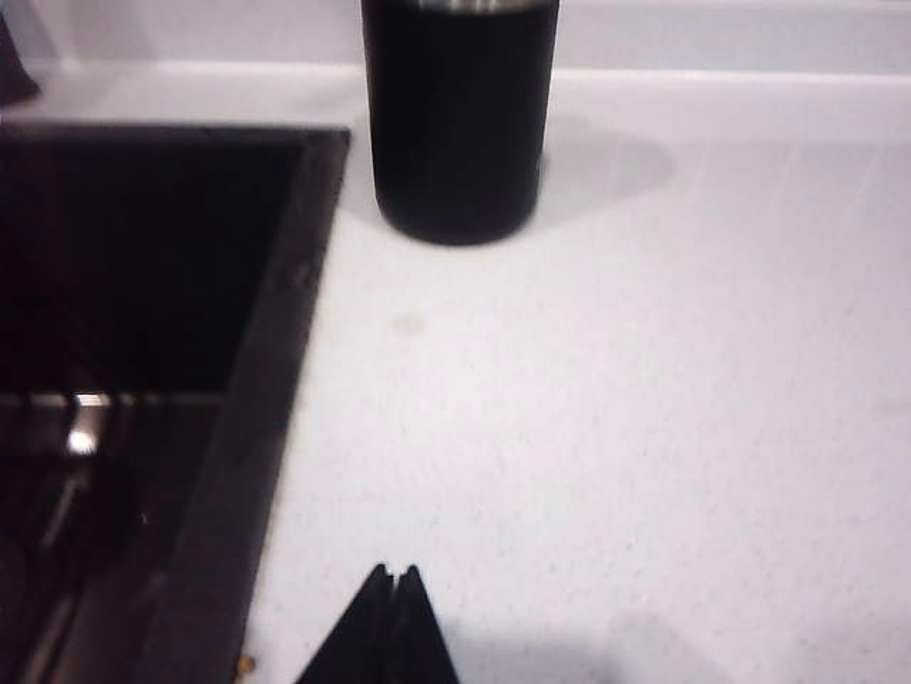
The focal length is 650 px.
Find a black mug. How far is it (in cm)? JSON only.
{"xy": [457, 67], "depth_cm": 25.9}
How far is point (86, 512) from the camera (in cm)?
42.6
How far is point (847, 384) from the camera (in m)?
0.252
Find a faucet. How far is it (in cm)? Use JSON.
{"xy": [17, 86], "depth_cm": 42.4}
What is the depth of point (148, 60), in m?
0.483
